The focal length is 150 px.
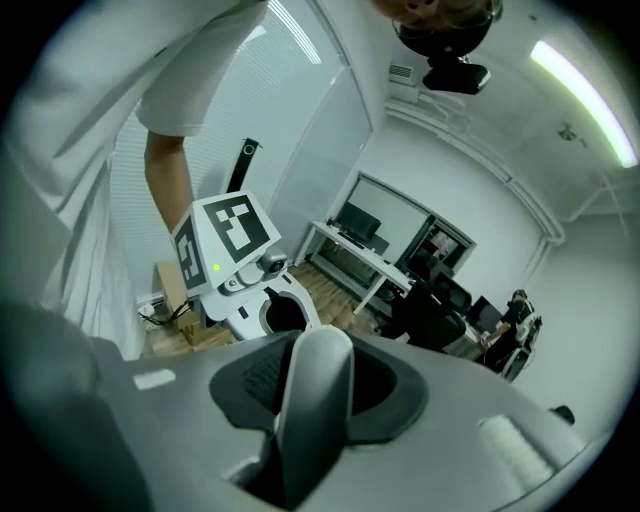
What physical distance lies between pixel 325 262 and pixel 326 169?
1.767 metres

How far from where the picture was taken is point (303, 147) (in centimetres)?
115.9

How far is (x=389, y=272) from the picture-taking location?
1.799 metres

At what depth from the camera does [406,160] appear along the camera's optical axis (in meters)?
1.901

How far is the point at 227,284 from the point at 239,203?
0.075m

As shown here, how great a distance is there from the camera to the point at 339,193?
2.245 m

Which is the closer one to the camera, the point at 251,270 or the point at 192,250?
the point at 192,250

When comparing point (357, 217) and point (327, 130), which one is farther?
point (357, 217)

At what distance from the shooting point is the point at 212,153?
65.4 cm

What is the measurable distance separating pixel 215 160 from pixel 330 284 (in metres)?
2.160

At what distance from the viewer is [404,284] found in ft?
5.545

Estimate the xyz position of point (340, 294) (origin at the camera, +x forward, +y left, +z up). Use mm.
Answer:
(2314, -329, -589)

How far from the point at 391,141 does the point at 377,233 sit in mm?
1536

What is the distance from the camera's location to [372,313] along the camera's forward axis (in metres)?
2.256

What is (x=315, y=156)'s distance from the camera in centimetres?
134.5

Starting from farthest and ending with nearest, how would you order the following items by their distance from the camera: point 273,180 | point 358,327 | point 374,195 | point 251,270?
point 374,195 > point 358,327 > point 273,180 > point 251,270

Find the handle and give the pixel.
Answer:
[314,385]

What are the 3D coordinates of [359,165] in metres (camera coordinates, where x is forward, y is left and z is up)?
(2.177, -0.645, 1.476)
